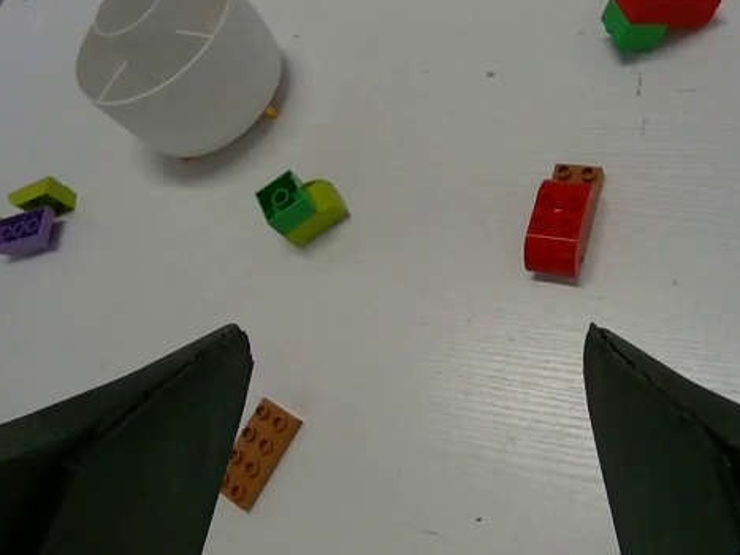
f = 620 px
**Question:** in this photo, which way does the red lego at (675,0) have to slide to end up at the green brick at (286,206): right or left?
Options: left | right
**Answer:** left

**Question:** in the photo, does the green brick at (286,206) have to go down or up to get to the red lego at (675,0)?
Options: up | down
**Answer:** up

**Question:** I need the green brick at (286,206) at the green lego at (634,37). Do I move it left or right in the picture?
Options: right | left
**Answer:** right

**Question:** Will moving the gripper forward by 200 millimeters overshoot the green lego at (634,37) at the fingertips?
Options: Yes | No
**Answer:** No

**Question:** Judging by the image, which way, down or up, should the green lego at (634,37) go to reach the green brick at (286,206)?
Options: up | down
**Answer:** down

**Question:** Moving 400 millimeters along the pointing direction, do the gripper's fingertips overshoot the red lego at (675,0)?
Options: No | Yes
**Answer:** Yes

